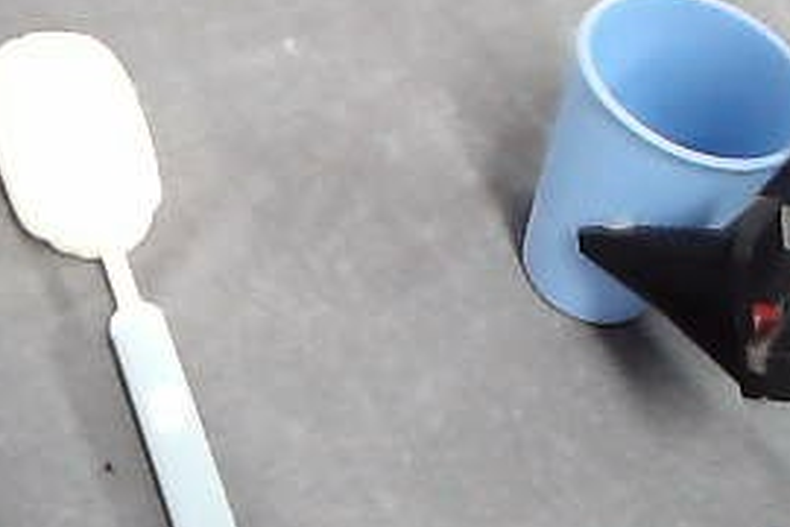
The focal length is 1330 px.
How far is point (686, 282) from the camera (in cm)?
43.1
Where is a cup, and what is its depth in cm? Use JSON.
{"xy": [686, 103], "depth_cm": 48.3}
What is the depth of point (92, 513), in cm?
43.0
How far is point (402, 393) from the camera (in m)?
0.478
